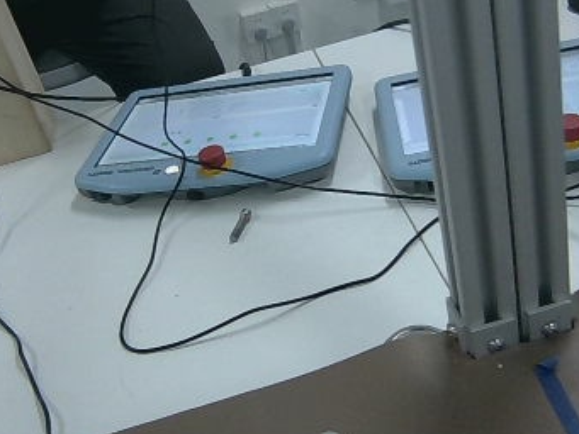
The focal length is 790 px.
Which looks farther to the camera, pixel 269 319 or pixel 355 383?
pixel 269 319

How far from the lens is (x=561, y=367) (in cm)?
43.4

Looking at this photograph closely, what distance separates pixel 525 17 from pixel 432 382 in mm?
209

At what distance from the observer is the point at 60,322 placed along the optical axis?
2.422ft

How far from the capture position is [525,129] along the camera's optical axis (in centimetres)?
37.4

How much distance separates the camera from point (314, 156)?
0.81m

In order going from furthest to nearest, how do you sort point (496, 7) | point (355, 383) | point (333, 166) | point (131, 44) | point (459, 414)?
point (131, 44) → point (333, 166) → point (355, 383) → point (459, 414) → point (496, 7)

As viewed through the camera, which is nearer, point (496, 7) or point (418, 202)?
point (496, 7)

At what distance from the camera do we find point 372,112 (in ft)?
3.04

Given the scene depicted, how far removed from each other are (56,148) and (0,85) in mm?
111

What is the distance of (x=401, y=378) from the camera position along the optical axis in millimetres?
453

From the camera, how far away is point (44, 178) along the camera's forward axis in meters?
0.97

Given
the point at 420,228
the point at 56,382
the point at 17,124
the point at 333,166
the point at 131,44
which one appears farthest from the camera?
the point at 131,44

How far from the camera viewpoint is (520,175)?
38.7 centimetres

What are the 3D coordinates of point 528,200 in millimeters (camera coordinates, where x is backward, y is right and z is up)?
(-396, 121, 8)

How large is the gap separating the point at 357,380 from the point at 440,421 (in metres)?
0.06

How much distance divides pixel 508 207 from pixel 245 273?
376 millimetres

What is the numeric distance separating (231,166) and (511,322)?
0.45 metres

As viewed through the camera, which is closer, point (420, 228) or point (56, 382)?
point (56, 382)

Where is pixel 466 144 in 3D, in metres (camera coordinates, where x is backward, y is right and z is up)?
(-0.376, 0.085, 0.035)

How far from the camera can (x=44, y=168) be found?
98.8 cm

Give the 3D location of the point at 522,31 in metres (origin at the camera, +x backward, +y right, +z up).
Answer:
(-0.349, 0.105, 0.084)

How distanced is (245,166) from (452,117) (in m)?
0.48
